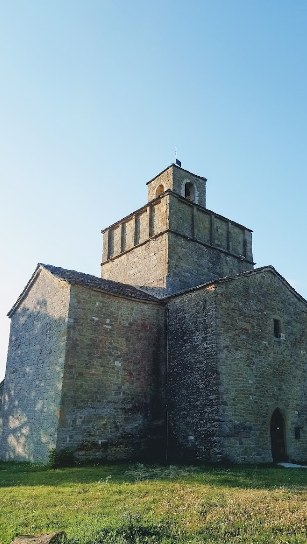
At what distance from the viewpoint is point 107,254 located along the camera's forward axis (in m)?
24.9

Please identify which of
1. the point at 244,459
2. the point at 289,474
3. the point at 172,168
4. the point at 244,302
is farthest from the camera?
the point at 172,168

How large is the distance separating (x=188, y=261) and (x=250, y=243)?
5.71m

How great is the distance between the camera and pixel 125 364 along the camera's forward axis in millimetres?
15832

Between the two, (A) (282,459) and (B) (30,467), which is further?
(A) (282,459)

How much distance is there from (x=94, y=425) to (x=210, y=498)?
292 inches

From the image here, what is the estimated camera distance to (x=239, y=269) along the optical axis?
23.4 metres

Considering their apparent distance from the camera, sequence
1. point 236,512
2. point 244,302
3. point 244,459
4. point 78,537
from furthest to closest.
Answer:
1. point 244,302
2. point 244,459
3. point 236,512
4. point 78,537

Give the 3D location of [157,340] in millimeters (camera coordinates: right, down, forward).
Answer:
(185, 2960, 17173)

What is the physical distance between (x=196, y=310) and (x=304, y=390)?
21.5 feet

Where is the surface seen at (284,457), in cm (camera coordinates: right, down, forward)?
(537, 762, 1583)

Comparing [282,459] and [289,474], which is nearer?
[289,474]

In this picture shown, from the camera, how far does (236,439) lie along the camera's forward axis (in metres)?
13.8

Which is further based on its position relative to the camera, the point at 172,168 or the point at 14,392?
the point at 172,168

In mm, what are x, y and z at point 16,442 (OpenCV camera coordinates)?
(-5574, 6936, 16127)

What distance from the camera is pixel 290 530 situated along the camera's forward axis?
17.7 ft

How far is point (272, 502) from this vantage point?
7.18 meters

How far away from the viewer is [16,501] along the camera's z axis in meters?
7.57

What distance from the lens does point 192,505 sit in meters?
6.96

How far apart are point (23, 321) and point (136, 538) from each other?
14993 mm

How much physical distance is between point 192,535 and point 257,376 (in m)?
11.2

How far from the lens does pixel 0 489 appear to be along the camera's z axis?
29.4 feet

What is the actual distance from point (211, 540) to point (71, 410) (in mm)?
9799
